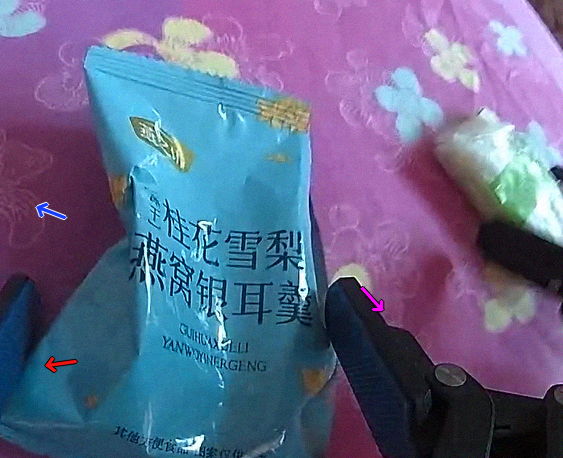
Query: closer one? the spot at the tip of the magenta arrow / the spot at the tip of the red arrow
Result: spot at the tip of the red arrow
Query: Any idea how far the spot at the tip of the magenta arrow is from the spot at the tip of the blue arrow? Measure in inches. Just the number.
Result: 4.6
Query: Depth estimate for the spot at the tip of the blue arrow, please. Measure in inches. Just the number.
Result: 4.8
